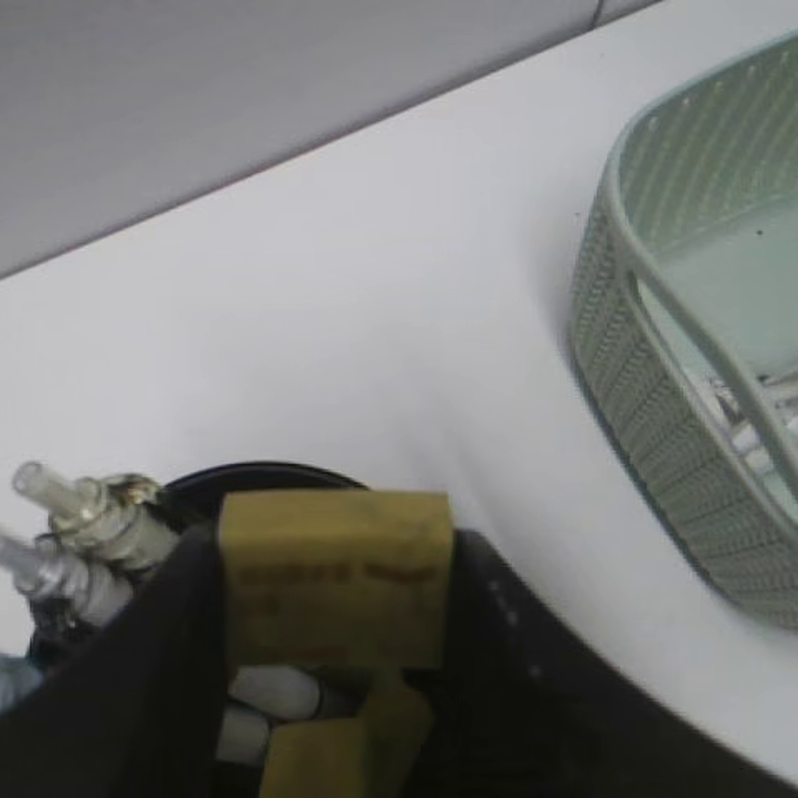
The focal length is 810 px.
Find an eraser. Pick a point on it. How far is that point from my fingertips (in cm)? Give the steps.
Where the fingertips would meet: pixel (330, 582), depth ≈ 12.0 cm
Eraser: pixel (334, 574), depth ≈ 10.8 cm
Ahead = object depth - fingertip depth = 10.8 - 12.0 = -1.2 cm
Right of the fingertips ≈ 0.0 cm
Down from the fingertips ≈ -0.4 cm
Straight-line distance = √(ahead² + right² + down²) = √((-1.2)² + 0.0² + (-0.4)²) = 1.3 cm
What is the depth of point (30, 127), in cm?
24.0
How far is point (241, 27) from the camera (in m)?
0.246
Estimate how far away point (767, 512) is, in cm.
17.5
